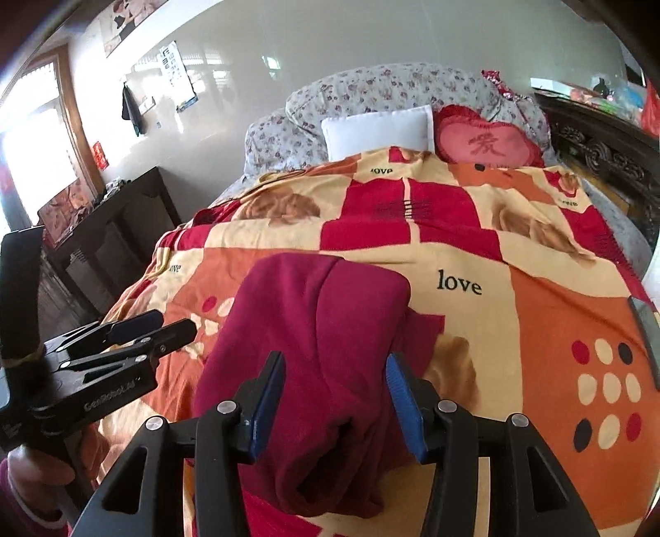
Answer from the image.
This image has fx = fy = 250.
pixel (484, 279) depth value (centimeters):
26.3
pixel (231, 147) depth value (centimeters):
123.5
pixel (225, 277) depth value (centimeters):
40.2
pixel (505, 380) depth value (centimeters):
18.9
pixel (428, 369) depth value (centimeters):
21.9
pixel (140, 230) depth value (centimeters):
173.7
